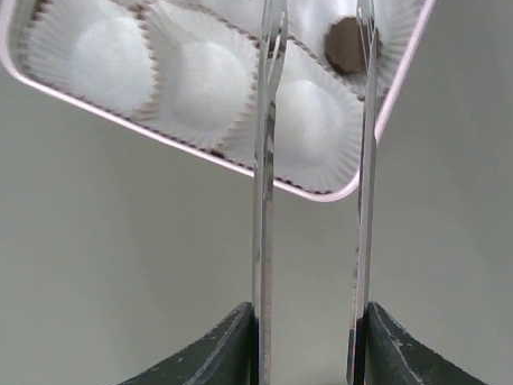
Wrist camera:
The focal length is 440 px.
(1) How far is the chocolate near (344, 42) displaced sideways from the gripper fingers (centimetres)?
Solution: Right 1.6 cm
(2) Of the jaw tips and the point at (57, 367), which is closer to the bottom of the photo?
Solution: The point at (57, 367)
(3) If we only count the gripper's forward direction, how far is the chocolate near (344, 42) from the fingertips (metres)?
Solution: 0.137 m
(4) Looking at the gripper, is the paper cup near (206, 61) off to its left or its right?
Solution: Left
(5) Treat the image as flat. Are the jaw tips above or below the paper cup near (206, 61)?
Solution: Below
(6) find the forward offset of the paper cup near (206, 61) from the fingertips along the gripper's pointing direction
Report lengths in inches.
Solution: 6.2 in
